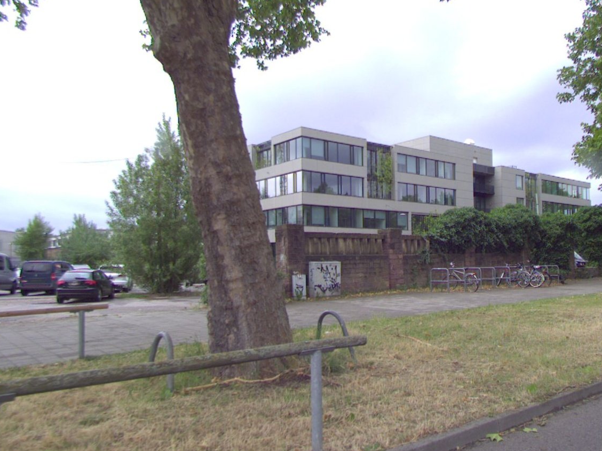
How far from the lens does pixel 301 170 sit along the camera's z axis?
60.5 m

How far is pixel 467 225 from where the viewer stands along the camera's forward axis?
74.0 ft

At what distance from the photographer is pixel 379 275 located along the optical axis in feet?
65.0

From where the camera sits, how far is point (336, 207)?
208 ft

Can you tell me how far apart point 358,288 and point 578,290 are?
27.4 feet

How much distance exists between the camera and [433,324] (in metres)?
10.4

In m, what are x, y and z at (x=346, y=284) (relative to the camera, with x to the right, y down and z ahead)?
(1.65, 2.04, 18.78)

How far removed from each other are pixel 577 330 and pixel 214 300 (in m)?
6.48

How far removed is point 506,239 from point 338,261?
1041 centimetres

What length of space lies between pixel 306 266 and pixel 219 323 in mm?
11714

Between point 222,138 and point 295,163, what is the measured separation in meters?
55.6

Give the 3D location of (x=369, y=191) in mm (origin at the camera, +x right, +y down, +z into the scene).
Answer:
(8643, -4082, 66212)

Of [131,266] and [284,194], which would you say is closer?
[131,266]

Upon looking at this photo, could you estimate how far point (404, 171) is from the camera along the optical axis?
6975cm

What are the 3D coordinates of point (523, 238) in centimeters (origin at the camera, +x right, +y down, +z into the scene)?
(1077, 59, 2465)

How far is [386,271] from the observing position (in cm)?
1999

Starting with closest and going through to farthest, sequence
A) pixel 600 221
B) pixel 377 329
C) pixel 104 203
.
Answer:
pixel 377 329, pixel 104 203, pixel 600 221

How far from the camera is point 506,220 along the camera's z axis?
24.2 meters

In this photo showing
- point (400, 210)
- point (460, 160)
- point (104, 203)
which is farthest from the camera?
point (460, 160)

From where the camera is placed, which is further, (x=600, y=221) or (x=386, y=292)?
(x=600, y=221)

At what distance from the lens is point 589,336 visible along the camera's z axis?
828 cm

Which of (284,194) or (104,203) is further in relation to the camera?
(284,194)

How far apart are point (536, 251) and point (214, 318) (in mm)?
23658
